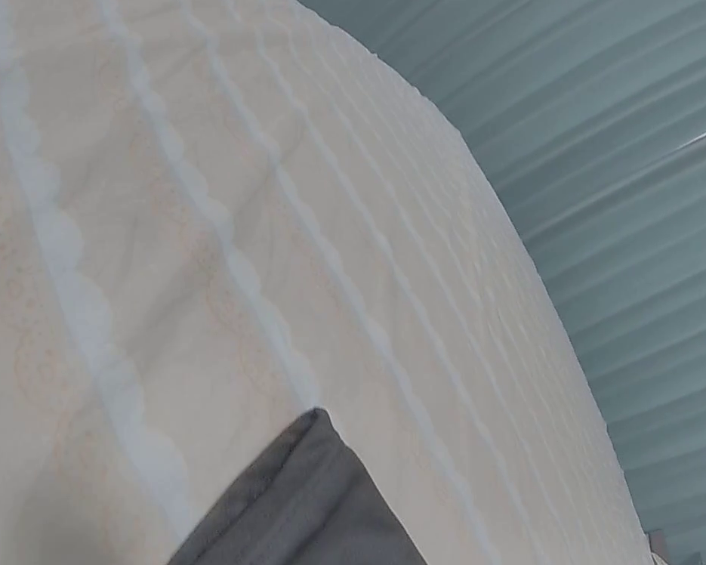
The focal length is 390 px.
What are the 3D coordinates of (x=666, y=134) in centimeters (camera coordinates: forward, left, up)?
(108.3, -99.8, 54.9)

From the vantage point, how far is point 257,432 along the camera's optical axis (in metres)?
0.138

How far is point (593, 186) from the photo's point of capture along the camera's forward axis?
1.224 m

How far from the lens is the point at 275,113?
293mm

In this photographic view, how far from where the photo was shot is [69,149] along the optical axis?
14.2 cm

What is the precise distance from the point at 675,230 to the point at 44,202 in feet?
4.960

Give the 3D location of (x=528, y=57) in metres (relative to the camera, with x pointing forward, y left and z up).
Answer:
(1.309, -0.605, 0.841)

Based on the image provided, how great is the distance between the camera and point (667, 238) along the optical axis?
1102 millimetres

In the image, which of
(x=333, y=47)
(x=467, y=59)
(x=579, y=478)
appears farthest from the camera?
(x=467, y=59)

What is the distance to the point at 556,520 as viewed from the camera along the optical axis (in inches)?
12.76

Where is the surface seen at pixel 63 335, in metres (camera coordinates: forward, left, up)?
(0.105, 0.090, -0.011)

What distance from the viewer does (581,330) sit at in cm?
126.4

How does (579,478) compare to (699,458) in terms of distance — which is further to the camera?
(699,458)

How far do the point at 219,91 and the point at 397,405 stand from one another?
0.229m

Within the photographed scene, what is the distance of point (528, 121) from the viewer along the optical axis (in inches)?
52.23

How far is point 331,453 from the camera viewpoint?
15.4 cm

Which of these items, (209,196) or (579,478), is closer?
(209,196)

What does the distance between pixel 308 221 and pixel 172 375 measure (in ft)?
0.464

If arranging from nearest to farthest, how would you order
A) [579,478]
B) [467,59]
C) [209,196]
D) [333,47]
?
1. [209,196]
2. [579,478]
3. [333,47]
4. [467,59]

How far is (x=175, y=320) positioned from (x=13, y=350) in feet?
0.189

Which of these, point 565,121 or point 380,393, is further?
point 565,121

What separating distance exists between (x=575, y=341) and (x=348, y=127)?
1.231 meters

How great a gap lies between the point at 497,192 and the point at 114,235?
4.701 ft
